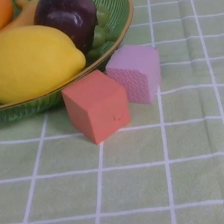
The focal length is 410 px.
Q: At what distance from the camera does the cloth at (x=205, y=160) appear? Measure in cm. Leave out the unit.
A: 28.4
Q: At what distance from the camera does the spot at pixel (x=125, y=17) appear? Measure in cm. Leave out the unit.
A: 38.3
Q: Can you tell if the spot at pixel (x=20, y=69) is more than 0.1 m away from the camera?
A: Yes
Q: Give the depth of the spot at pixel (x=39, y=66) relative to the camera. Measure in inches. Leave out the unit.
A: 12.2
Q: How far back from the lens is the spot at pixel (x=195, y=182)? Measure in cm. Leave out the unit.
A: 27.2
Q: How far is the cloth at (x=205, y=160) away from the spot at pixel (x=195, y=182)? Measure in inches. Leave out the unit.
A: 0.8
